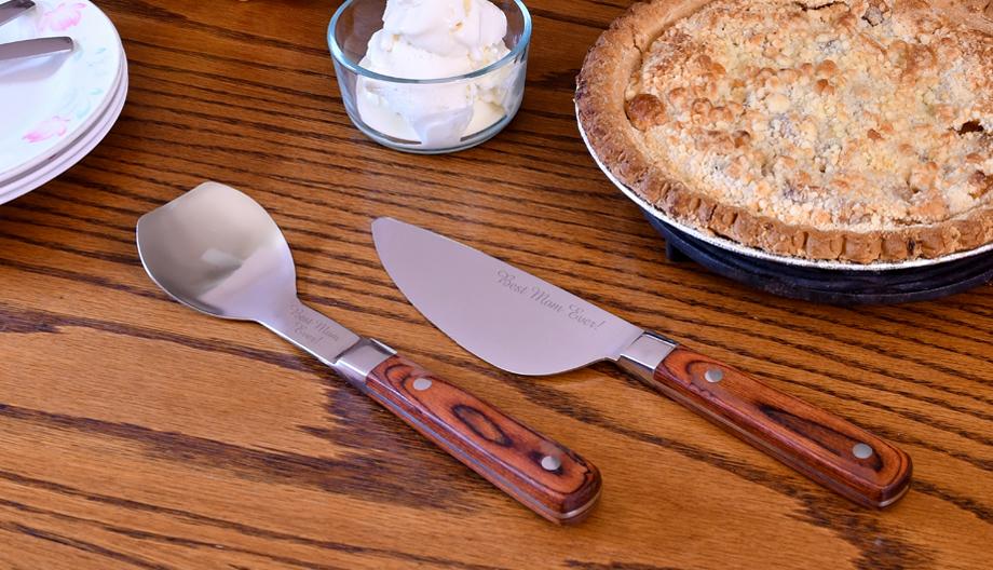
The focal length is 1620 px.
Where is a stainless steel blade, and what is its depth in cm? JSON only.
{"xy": [498, 304], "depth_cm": 69.8}
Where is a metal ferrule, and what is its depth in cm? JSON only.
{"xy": [645, 354], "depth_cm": 66.6}
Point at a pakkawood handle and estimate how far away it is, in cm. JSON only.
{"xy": [789, 429], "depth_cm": 62.9}
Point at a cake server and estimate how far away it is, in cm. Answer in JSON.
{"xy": [657, 361], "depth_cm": 66.2}
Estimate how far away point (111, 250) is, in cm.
74.6
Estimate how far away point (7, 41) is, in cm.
83.8
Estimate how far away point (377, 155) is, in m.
0.799
